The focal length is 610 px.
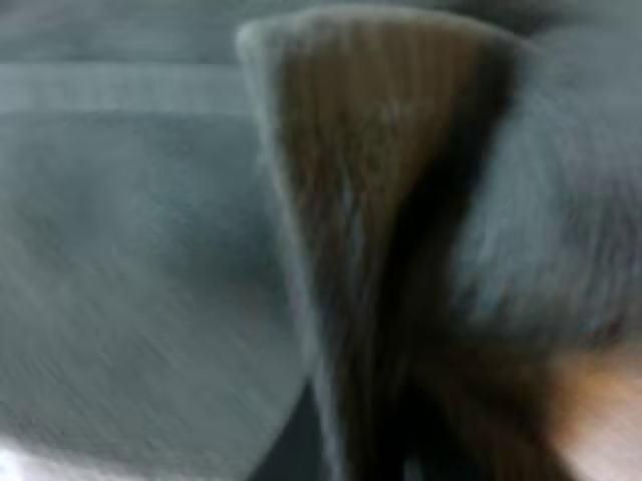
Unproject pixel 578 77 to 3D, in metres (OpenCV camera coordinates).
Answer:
(0.069, -0.048, 0.170)

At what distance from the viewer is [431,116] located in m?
0.156

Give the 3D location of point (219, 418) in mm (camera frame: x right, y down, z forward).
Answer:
(-34, 52, 190)

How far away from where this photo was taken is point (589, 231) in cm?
16.5

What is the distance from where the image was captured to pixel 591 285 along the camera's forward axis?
0.163m

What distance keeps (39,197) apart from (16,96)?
0.033 m

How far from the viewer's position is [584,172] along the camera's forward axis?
0.544ft

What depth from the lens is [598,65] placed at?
6.70 inches

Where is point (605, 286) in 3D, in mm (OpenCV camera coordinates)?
(73, 9, 163)

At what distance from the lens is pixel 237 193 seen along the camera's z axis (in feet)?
0.615

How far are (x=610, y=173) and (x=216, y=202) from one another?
113 millimetres

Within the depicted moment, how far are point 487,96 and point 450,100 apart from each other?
15mm

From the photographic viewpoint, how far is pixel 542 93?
171mm

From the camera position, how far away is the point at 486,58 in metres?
0.169

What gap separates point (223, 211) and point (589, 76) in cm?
11.2

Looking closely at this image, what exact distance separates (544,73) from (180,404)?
146 mm

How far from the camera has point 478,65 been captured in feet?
0.549

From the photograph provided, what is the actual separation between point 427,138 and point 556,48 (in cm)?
5.0
